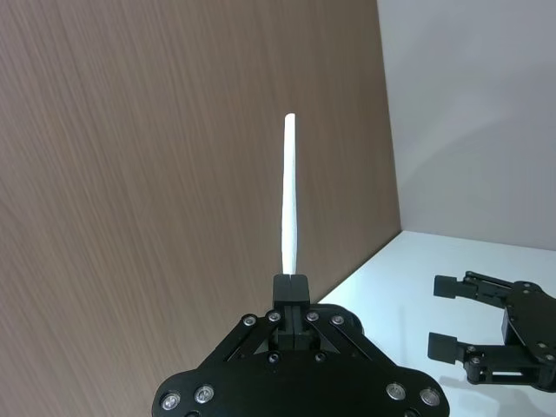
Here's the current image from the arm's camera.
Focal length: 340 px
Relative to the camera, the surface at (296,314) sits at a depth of 5.9 in.
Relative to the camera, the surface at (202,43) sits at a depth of 16.1 in.
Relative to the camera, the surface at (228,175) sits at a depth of 17.9 in.
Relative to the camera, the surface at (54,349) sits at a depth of 12.9 in.
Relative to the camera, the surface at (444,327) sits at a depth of 19.3 in.
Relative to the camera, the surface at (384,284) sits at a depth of 24.5 in.
